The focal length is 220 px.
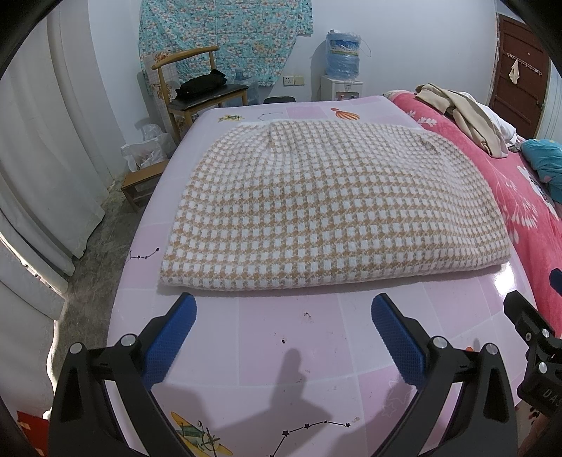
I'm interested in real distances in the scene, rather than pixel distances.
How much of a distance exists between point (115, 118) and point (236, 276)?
56.16 inches

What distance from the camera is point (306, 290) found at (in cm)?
19.9

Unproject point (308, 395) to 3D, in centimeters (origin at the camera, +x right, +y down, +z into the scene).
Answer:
(2.2, 12.4, 13.5)

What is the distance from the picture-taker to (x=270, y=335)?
172 millimetres

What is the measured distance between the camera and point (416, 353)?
56 mm

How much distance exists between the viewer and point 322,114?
1.532 feet

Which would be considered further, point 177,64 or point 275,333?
point 177,64

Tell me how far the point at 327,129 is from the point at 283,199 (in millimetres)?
144

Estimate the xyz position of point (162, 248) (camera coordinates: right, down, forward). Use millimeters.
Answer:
(-146, 15, 241)

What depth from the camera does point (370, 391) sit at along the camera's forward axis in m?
0.130

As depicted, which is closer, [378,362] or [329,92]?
[378,362]

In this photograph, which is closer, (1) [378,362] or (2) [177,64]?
(1) [378,362]

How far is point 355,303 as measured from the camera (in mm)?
185

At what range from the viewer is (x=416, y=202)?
7.29 inches

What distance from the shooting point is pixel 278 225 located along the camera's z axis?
208 mm

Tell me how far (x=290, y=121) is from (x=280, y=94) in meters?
1.503

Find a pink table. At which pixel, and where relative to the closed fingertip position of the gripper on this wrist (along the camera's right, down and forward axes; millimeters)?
[316, 338], offset (31, 52, 38)

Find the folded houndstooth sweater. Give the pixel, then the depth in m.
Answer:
[334, 207], 0.195 m

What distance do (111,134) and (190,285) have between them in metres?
1.431
